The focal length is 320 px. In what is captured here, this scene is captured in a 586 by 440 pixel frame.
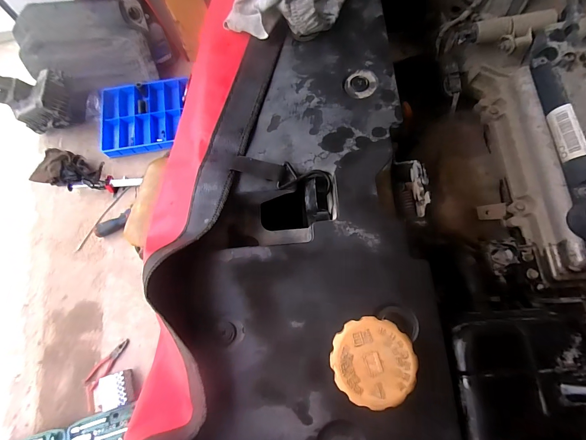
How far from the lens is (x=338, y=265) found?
0.930 feet

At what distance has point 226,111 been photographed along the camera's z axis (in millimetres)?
337

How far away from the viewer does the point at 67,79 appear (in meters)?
1.446

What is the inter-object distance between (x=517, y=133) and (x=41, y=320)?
1.613m

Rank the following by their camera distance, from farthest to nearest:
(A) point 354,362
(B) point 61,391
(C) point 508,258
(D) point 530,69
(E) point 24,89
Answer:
(E) point 24,89
(B) point 61,391
(D) point 530,69
(C) point 508,258
(A) point 354,362

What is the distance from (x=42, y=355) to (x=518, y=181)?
159.8 centimetres

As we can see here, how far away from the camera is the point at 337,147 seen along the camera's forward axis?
313 millimetres

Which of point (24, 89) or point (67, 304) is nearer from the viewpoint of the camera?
point (67, 304)

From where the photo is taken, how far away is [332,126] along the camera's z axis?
32.0 cm

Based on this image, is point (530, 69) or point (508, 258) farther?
point (530, 69)

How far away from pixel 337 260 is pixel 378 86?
0.613 feet

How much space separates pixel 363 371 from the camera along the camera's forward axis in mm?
234

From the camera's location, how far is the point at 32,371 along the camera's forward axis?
121.0 cm

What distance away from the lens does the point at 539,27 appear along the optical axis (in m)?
0.443

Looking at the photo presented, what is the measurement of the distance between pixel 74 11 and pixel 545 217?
5.998ft

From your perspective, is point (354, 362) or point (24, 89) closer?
point (354, 362)

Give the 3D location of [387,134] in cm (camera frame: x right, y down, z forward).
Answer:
(9.3, -8.4, 31.0)

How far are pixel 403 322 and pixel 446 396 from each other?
6.0 cm

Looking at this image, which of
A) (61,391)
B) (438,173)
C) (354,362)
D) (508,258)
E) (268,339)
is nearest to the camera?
(354,362)

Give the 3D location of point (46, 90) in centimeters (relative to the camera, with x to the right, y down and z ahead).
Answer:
(-103.4, -54.6, 130.5)

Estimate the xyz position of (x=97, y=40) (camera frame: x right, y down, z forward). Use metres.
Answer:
(-0.888, -0.814, 1.408)

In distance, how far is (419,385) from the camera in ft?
0.820

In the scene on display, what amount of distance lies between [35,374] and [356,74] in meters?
1.558
